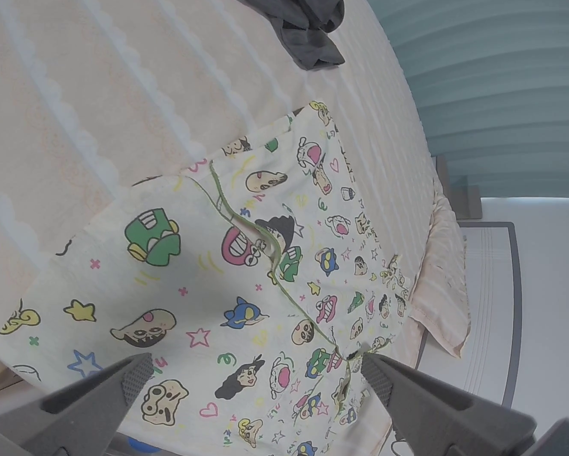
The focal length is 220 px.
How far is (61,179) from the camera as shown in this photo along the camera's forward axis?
0.111 meters

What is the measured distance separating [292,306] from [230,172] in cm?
17.0

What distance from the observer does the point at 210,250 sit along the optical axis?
189 millimetres

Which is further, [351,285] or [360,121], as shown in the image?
[360,121]

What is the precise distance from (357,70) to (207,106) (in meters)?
0.451

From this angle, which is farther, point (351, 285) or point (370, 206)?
point (370, 206)

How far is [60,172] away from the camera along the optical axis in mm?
110

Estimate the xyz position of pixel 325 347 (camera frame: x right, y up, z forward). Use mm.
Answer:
(66, -182, 315)

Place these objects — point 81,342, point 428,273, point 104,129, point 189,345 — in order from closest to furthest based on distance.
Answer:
point 81,342 < point 104,129 < point 189,345 < point 428,273

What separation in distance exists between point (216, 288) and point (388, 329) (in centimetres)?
44.7

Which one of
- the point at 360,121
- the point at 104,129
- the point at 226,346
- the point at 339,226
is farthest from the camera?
the point at 360,121

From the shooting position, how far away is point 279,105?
0.268 metres

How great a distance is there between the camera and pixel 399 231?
57.3 centimetres

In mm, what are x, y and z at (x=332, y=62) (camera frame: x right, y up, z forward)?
(90, 291, 346)

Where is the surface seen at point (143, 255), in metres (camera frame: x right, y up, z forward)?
(-0.108, -0.020, 0.149)

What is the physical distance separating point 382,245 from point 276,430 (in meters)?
0.412

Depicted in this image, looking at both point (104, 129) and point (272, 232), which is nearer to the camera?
point (104, 129)

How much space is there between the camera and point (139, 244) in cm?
14.8

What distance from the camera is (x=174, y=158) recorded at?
0.176m

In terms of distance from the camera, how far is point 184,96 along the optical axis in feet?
0.599

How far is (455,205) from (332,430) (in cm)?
157.1

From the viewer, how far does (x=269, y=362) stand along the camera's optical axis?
23.7cm

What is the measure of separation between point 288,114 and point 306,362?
0.338 m
